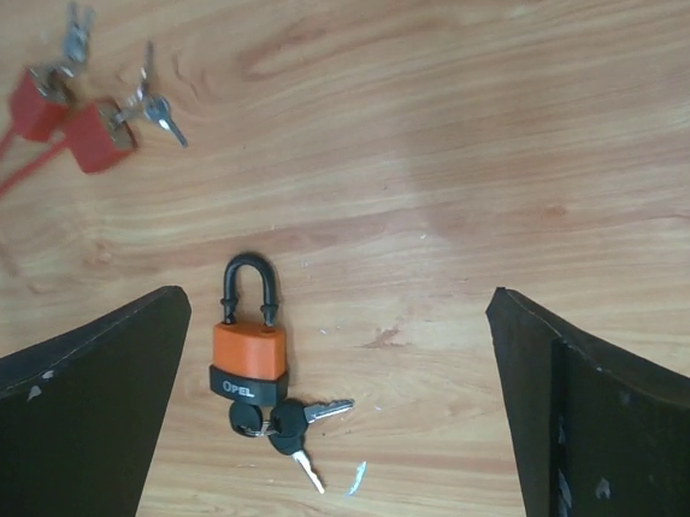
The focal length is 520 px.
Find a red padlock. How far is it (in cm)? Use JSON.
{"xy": [96, 131], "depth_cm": 28.6}
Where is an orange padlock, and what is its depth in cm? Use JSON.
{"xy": [249, 344], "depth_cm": 28.9}
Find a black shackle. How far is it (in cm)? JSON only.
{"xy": [253, 259], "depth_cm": 29.1}
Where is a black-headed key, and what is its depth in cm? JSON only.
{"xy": [292, 416], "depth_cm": 30.6}
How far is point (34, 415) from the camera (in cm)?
8.0
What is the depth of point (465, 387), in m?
0.274
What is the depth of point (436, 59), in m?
0.235
